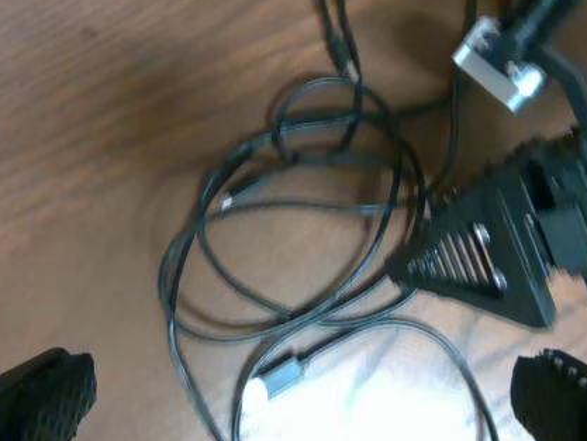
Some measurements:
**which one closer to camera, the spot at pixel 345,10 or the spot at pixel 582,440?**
The spot at pixel 582,440

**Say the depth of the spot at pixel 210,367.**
28.7 centimetres

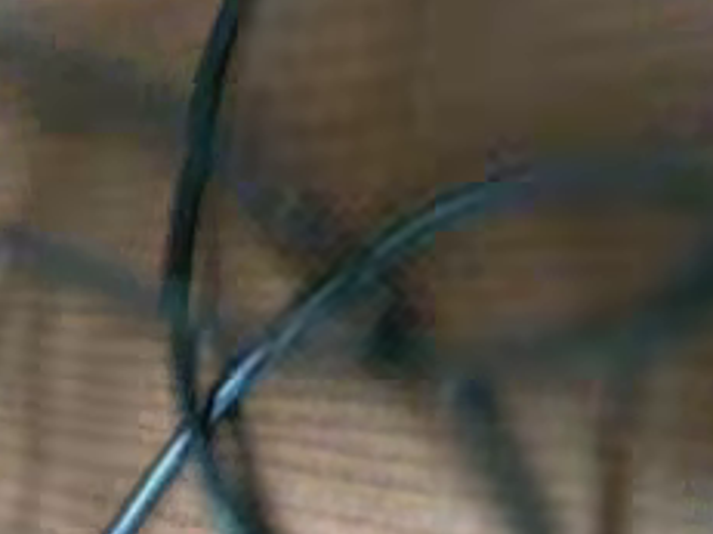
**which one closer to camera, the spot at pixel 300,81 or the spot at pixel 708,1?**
The spot at pixel 708,1

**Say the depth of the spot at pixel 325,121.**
15.1 centimetres

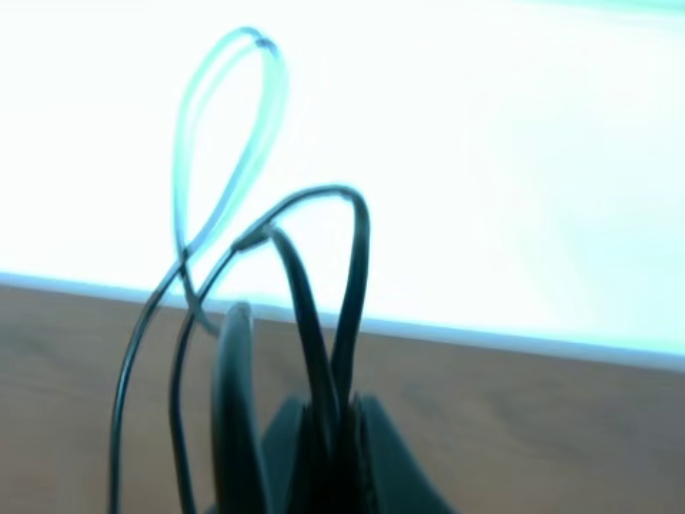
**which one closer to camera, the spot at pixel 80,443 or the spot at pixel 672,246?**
The spot at pixel 80,443

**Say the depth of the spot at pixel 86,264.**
52.8 centimetres

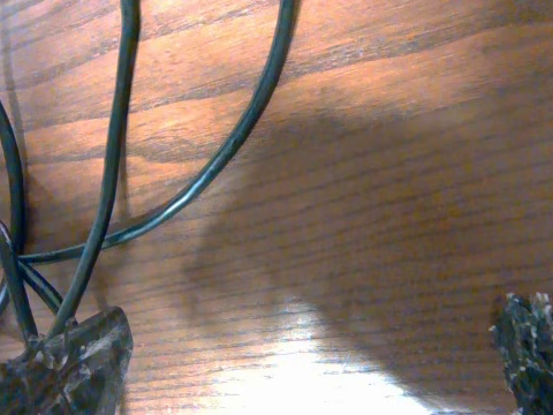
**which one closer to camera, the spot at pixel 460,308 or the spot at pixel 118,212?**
The spot at pixel 460,308

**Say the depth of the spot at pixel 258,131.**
11.8 centimetres

